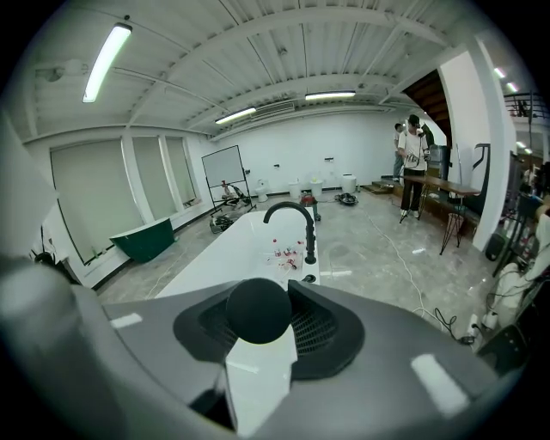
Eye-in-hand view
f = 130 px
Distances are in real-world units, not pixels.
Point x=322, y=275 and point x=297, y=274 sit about 32 cm from each other.
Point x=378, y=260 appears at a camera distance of 115 cm.
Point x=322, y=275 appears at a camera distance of 119 cm.
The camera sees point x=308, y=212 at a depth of 52 cm.
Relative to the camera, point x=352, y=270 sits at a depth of 115 cm.
